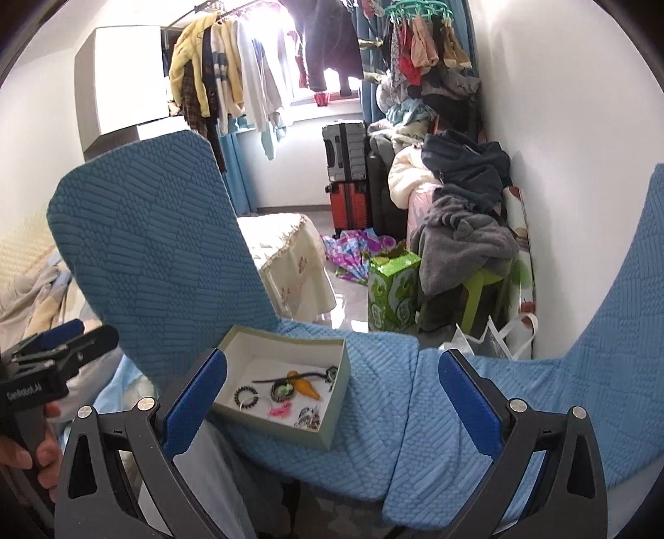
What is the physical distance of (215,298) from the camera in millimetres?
461

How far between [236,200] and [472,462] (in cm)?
259.6

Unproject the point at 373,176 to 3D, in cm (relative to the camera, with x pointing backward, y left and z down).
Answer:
(-144.7, -26.3, -60.6)

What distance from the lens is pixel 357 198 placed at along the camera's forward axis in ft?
5.318

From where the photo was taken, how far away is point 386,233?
1.601 meters

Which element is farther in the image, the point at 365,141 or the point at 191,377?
the point at 365,141

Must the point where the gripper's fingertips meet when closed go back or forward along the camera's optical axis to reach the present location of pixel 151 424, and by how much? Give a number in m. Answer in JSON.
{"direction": "back", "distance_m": 0.074}

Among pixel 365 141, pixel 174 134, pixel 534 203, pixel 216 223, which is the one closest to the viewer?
pixel 174 134

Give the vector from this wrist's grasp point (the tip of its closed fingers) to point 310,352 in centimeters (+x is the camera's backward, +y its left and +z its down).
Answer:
(-34.4, 3.9, 10.8)

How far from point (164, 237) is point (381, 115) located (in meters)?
1.753

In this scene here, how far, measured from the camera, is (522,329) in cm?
64.8

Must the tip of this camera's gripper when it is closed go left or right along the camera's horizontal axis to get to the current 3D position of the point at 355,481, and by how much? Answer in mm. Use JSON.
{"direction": "right", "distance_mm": 40}

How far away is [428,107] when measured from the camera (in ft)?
3.679

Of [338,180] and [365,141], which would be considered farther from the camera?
[338,180]

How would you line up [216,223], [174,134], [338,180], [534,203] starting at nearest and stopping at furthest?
1. [174,134]
2. [216,223]
3. [534,203]
4. [338,180]

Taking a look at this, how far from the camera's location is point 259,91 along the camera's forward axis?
3.281ft

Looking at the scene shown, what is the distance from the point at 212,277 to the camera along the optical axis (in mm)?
454

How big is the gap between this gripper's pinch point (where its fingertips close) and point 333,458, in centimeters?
34.5

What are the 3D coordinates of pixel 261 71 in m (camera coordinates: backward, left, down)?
(-1.011, 0.369, -1.113)

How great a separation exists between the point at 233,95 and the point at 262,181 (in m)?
1.326

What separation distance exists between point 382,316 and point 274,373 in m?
0.566

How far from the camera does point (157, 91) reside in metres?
1.401

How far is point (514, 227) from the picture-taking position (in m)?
0.756

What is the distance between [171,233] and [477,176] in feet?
3.123

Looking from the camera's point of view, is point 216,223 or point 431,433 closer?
point 431,433

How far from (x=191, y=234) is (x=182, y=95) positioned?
130.6 cm

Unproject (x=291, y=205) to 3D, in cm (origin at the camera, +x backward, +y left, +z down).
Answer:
(-250.7, 38.9, -72.6)
